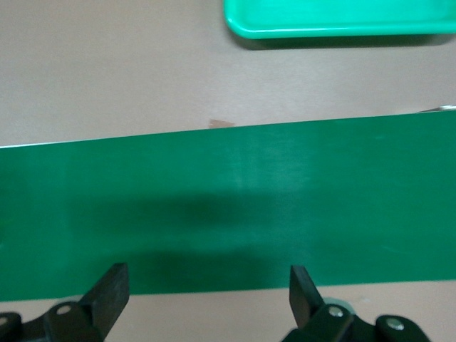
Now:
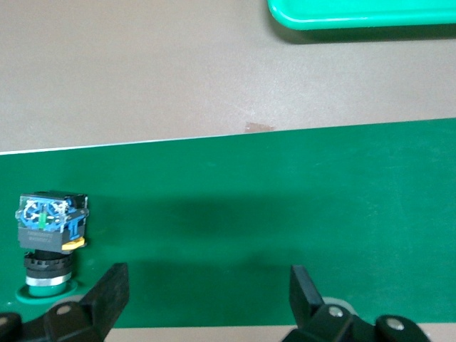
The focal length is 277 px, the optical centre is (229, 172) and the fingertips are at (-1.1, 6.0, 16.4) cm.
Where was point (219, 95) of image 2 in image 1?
[186, 95]
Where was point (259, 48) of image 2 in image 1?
[220, 54]
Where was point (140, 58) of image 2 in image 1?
[114, 62]
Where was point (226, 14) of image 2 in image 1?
[190, 23]
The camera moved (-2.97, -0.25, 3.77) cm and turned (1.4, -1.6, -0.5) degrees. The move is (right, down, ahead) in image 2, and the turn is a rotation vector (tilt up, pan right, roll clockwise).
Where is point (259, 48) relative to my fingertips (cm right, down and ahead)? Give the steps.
In image 1: (220, 54)
Lens distortion: small
With the camera's turn undone = (220, 54) rotated by (-1.4, 1.6, 0.5) degrees = (229, 62)
Shift in x = 229 - 259 = -30 px
Pixels from centre = 229 - 229 = 0 px
Depth = (focal length × move right - pixels from centre × move ahead) / shift = (277 × (-2.97) - 0 × 3.77) / (-30) = (-822.69 - 0) / (-30) = -822.69 / (-30) = 27.4 cm
Right of the camera = (x - centre x) × depth / focal length = (259 - 229) × 27.4 / 277 = 3.0 cm
Down from the camera = (y - centre y) × depth / focal length = (48 - 172) × 27.4 / 277 = -12.3 cm
Offset = (right, down, depth) - fingertips = (3.0, -12.3, 27.4) - (-1.1, 6.0, 16.4) = (4.1, -18.3, 11.0) cm
Would the fingertips close on that exact spot? no
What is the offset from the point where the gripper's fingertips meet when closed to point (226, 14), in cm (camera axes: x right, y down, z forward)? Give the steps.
In image 1: (190, 23)
Lens distortion: small
With the camera's turn undone = (190, 23) rotated by (-1.4, 1.6, 0.5) degrees = (200, 32)
Shift in x = 200 - 226 = -26 px
Pixels from centre = 200 - 229 = -29 px
Depth = (focal length × move right - pixels from centre × move ahead) / shift = (277 × (-2.97) - (-29) × 3.77) / (-26) = (-822.69 - (-109.33)) / (-26) = -713.36 / (-26) = 27.4 cm
Right of the camera ≈ -0.4 cm
Down from the camera ≈ -15.7 cm
Offset = (right, down, depth) - fingertips = (-0.4, -15.7, 27.4) - (-1.1, 6.0, 16.4) = (0.7, -21.7, 11.0) cm
Would the fingertips close on that exact spot? no
